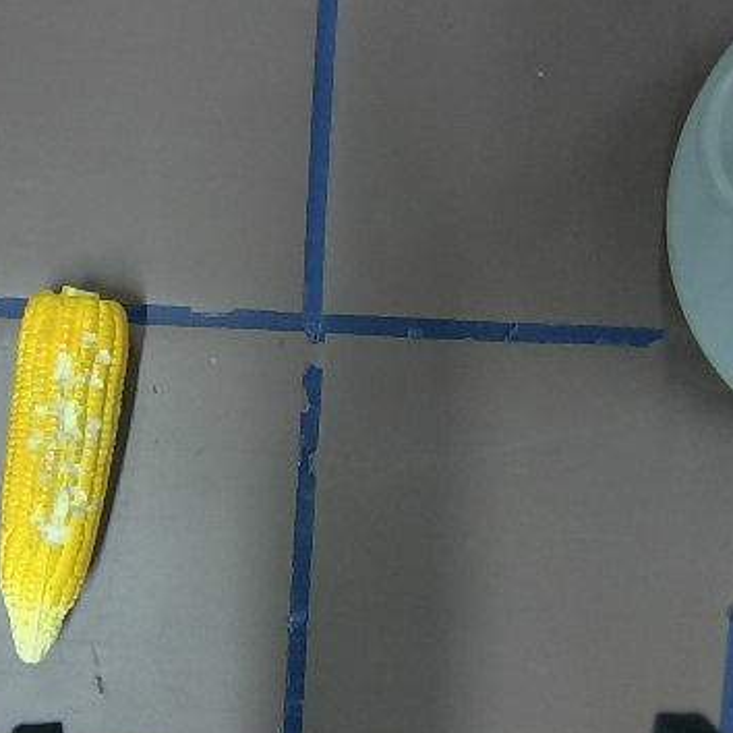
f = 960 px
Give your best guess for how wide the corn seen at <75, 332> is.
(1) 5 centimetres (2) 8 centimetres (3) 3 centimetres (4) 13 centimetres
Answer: 1
